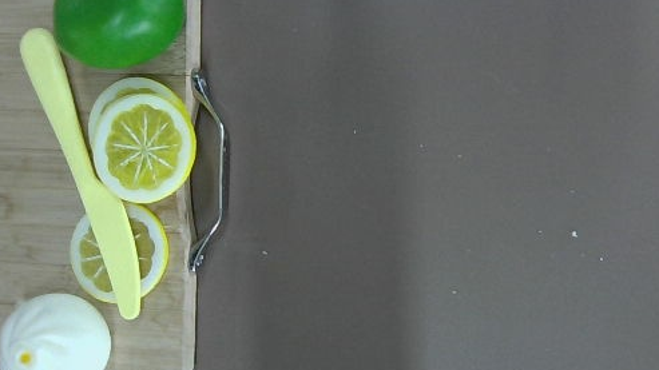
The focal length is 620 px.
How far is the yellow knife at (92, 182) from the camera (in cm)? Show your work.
True size ≈ 16.9 cm
Edge pixels: (33, 30), (140, 306)
Size in pixels = √((140 - 33)² + (306 - 30)²) = 296 px
Depth = focal length · true size / size in pixels = 620 · 16.9 / 296 = 35.4 cm
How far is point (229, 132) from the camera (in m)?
0.36
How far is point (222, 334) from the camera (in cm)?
36.8
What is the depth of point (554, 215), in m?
0.34
